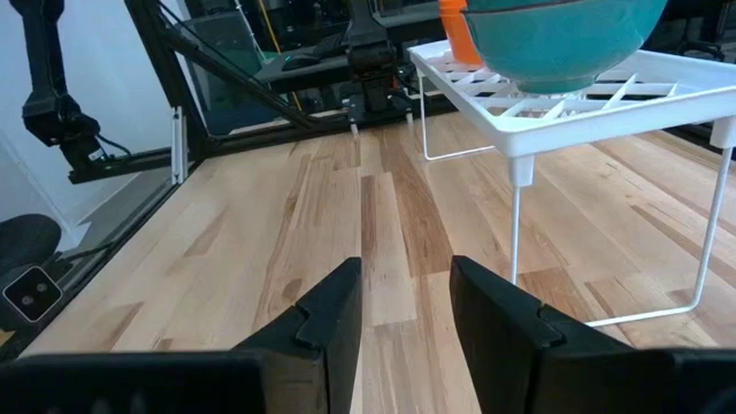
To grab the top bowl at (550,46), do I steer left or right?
Right.

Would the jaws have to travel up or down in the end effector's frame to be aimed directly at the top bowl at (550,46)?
Up.

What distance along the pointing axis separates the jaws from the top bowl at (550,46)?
0.122 m.

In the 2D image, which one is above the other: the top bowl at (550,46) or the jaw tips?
The top bowl at (550,46).

